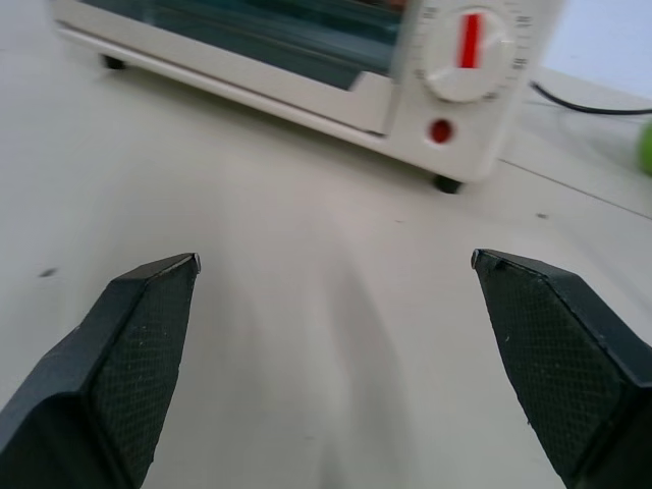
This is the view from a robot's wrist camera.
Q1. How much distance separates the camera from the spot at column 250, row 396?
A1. It's about 13.3 cm away.

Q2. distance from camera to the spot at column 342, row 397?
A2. The spot at column 342, row 397 sits about 13.8 cm away.

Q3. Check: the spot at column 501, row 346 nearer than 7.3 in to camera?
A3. yes

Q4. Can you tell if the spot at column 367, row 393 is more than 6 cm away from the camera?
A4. yes

